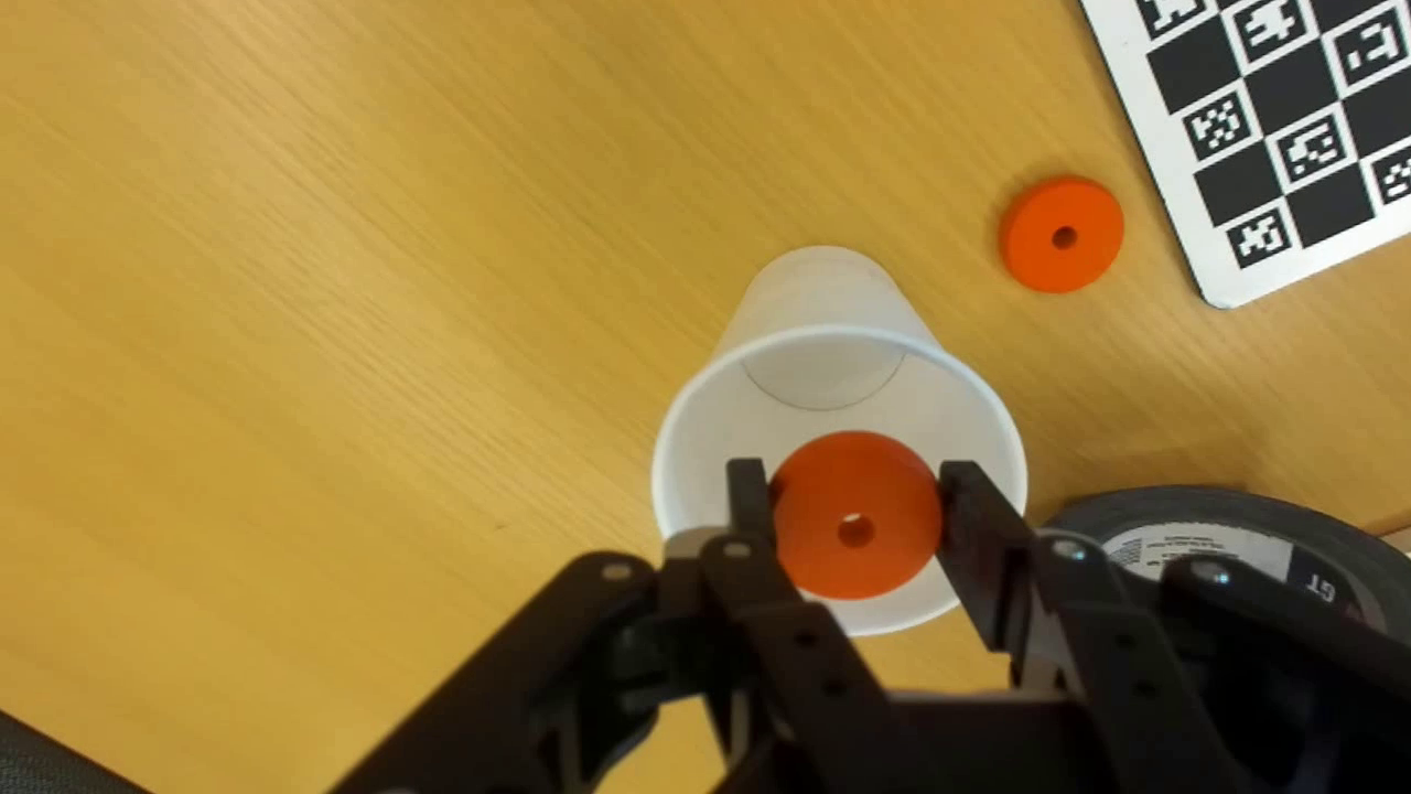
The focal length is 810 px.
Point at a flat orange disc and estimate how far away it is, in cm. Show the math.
Pixel: (857, 492)
Endpoints: (850, 432), (865, 598)
Size in pixels = √((865 - 850)² + (598 - 432)²) = 167 px
Physical size ≈ 3.5 cm
Depth = focal length · physical size / size in pixels = 810 · 3.5 / 167 = 17.0 cm
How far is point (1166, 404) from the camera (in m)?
0.290
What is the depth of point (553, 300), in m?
0.296
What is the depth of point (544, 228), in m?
0.283
